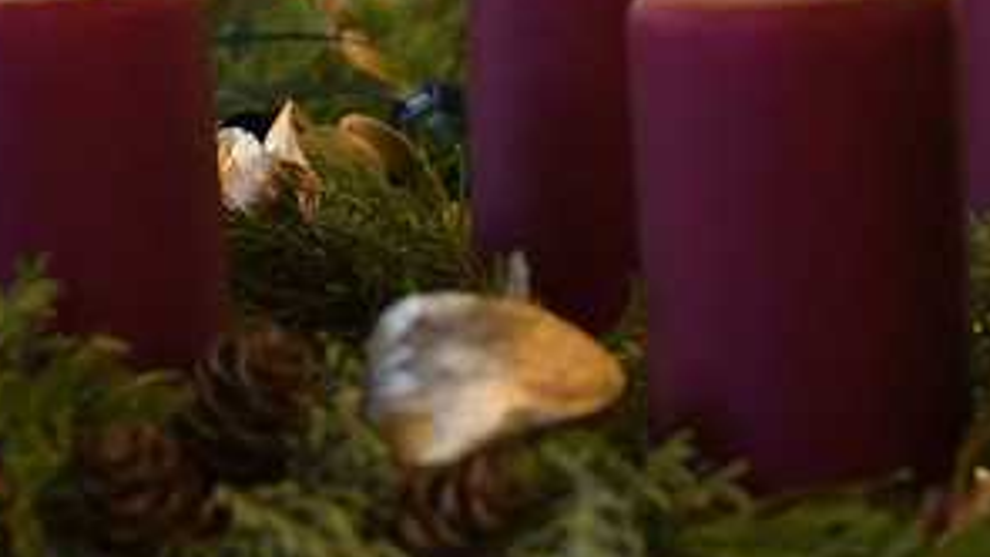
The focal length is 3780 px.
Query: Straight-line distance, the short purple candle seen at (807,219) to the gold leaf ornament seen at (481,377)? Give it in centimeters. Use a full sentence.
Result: A string stretched from the short purple candle seen at (807,219) to the gold leaf ornament seen at (481,377) would measure 6.5 centimeters.
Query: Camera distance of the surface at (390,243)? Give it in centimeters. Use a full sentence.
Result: As far as I can tell, the surface at (390,243) is 81.6 centimeters from the camera.
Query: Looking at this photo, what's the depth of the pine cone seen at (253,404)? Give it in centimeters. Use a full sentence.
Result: The range from the camera to the pine cone seen at (253,404) is 69.4 centimeters.
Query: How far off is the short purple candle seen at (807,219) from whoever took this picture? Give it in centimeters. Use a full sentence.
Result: The depth of the short purple candle seen at (807,219) is 68.4 centimeters.
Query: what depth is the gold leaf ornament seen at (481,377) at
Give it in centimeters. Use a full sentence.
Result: Looking through the camera, the gold leaf ornament seen at (481,377) is about 68.2 centimeters away.
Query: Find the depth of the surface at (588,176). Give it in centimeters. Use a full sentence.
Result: The distance between the lens and the surface at (588,176) is 78.9 centimeters.
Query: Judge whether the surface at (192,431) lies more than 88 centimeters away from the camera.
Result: no
